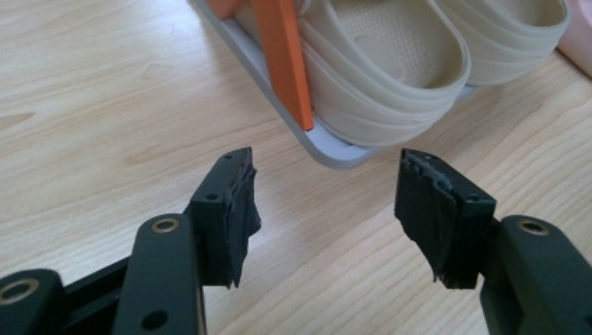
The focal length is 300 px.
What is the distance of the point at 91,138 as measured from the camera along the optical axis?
17.4cm

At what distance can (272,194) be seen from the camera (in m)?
0.178

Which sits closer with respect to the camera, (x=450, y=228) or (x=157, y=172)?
(x=450, y=228)

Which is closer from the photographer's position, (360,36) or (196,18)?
(360,36)

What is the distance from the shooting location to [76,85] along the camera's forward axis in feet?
0.615

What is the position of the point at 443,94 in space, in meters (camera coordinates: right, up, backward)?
(0.075, 0.038, -0.154)

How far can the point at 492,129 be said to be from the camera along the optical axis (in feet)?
0.761

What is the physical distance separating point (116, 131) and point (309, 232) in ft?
0.420

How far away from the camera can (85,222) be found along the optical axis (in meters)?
0.154

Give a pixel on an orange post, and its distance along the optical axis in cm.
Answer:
(284, 63), 16.9 cm

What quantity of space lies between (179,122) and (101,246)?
0.268 feet

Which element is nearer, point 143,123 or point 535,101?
point 143,123

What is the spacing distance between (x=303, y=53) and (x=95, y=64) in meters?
0.138

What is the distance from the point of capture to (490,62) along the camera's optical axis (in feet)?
0.675

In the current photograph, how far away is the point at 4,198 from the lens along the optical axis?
0.501 ft

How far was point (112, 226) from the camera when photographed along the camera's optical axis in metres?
0.155

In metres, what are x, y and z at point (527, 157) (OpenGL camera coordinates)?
(0.173, 0.008, -0.226)

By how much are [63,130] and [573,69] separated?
0.417 m
